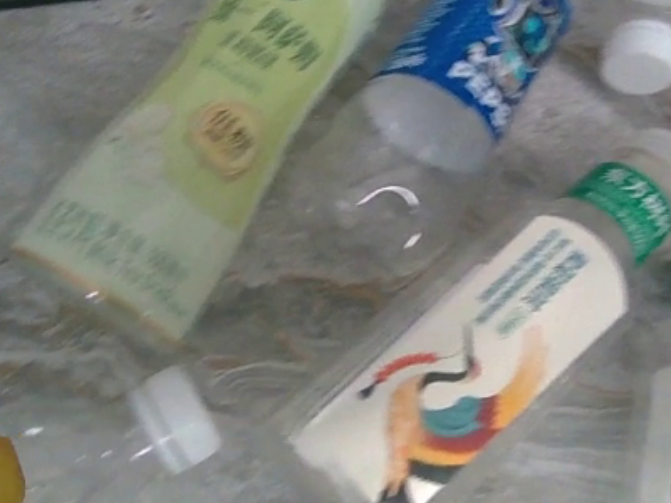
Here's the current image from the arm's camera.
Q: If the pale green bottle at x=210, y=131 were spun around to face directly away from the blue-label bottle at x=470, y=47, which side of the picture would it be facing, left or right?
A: left
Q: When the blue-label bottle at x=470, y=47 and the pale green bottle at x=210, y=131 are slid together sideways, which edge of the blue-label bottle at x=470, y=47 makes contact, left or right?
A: left
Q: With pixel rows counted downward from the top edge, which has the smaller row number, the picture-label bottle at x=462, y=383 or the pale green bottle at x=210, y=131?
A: the pale green bottle
